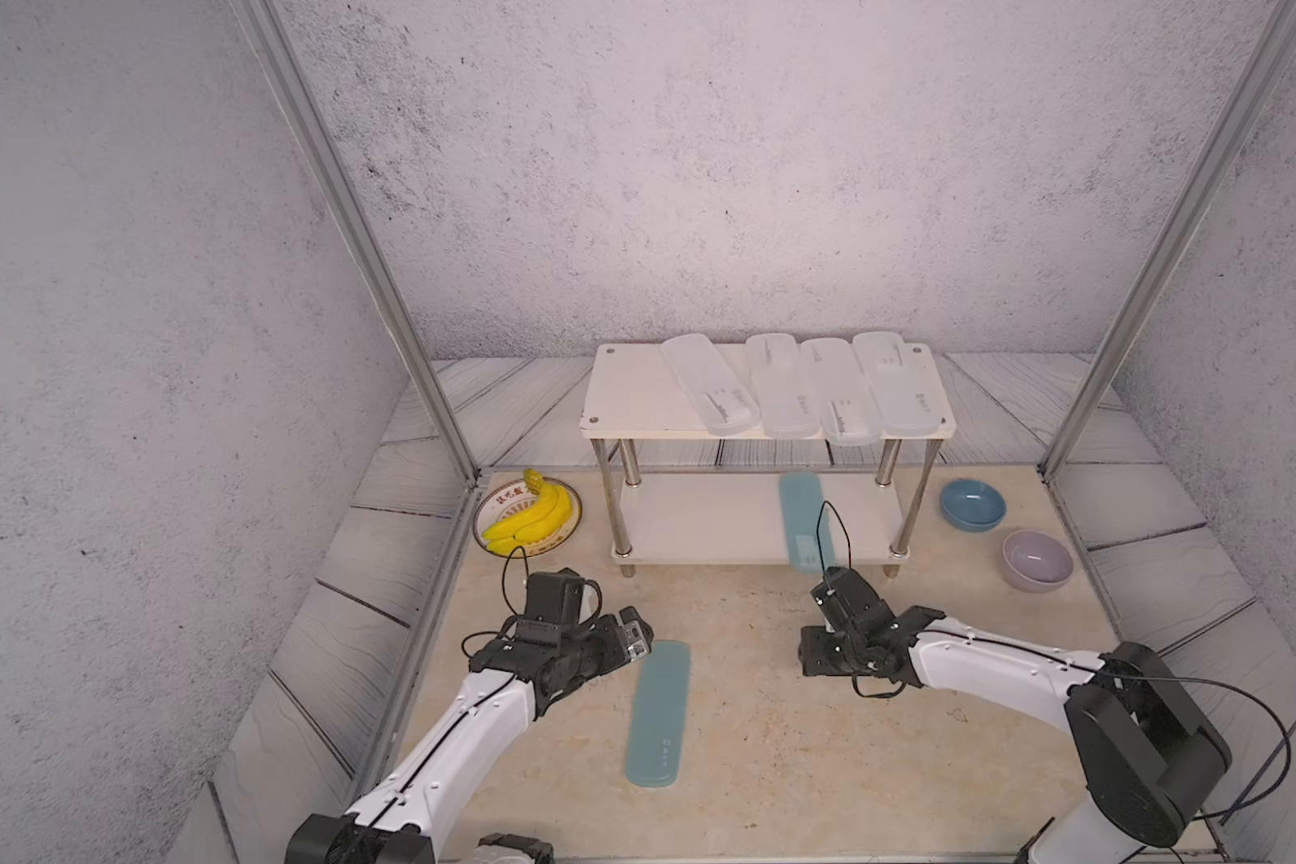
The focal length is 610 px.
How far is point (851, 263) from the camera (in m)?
0.959
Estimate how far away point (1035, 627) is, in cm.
100.2
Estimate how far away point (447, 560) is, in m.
1.150
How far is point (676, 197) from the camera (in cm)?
88.2
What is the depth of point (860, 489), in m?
1.130
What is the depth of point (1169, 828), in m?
0.443
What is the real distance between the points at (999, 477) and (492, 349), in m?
0.989
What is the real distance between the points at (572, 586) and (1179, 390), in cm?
92.4
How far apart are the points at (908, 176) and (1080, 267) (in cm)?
32.4
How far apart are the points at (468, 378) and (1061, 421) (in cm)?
111.6
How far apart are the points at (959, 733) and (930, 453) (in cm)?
40.9
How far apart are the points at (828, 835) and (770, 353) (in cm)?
66.4
